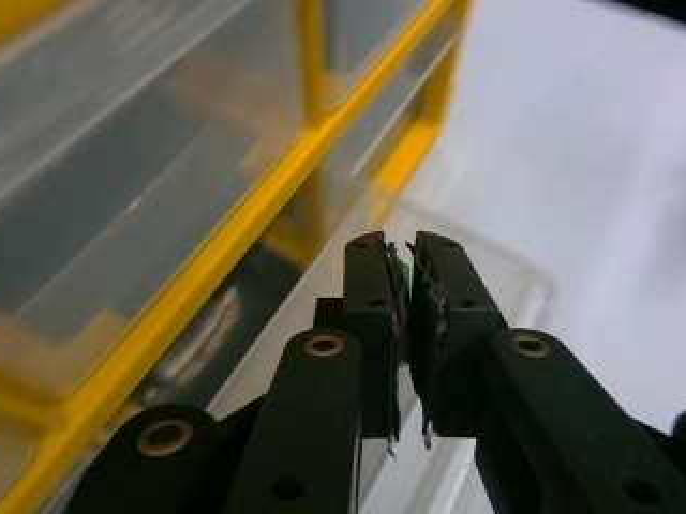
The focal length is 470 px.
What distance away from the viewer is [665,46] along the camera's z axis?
38.4cm

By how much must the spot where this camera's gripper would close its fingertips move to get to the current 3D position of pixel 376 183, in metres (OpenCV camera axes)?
(0.007, -0.052, 0.164)

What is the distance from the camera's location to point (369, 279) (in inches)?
3.62

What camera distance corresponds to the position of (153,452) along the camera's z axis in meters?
0.057

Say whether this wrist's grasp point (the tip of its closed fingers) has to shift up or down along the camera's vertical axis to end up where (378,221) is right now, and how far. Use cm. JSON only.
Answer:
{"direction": "up", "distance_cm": 2.1}

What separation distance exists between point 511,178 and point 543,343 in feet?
0.856

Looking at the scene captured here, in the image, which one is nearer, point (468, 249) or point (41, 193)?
point (41, 193)

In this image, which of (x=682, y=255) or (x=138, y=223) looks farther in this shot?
(x=682, y=255)

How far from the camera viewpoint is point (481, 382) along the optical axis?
0.079 meters

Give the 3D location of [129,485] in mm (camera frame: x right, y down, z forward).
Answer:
(-24, 25, 52)

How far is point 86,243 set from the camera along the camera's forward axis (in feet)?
0.340

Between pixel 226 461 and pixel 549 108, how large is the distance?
360mm

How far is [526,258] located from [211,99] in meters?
0.223

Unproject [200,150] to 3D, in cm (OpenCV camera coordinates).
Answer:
(-3.7, -2.8, 12.2)

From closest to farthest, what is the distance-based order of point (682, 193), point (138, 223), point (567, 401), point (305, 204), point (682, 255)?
point (567, 401)
point (138, 223)
point (305, 204)
point (682, 255)
point (682, 193)

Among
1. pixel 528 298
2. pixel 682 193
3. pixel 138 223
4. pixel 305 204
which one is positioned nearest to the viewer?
pixel 138 223

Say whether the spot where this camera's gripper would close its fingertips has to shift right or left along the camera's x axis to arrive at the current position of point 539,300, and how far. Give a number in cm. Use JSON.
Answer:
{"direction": "right", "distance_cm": 5.5}

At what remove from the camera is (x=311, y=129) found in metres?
0.169

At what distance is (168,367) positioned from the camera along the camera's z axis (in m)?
0.237

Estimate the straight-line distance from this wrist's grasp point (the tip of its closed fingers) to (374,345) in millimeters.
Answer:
34

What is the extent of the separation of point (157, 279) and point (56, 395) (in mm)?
37

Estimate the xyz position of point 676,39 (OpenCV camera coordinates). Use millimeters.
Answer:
(286, -187, 388)

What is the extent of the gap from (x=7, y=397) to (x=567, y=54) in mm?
425

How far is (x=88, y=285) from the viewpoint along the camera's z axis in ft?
0.362

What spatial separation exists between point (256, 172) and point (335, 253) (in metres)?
0.043

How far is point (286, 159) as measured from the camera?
0.539 ft

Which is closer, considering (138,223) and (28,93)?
(28,93)
